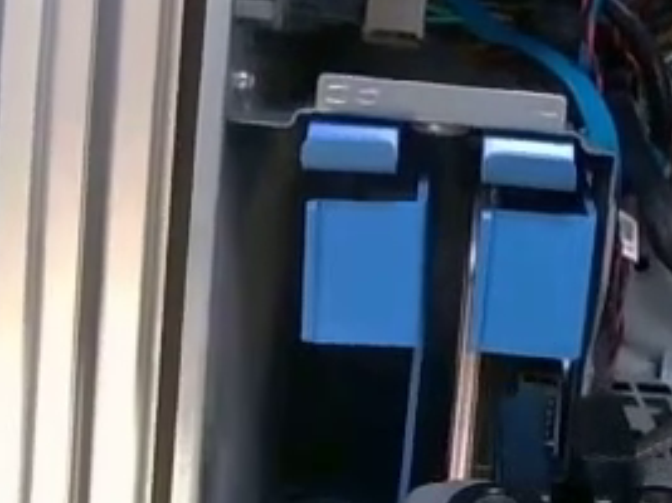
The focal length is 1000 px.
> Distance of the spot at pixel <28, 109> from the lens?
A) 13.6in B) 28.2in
A) 13.6in
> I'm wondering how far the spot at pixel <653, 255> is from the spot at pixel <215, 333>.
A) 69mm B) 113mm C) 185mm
C) 185mm
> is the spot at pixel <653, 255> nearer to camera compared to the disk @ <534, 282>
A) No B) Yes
A) No
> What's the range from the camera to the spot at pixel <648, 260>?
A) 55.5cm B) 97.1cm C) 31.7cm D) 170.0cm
C) 31.7cm
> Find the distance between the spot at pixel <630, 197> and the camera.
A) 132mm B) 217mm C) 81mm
B) 217mm
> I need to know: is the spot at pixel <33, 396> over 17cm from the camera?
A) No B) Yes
B) Yes
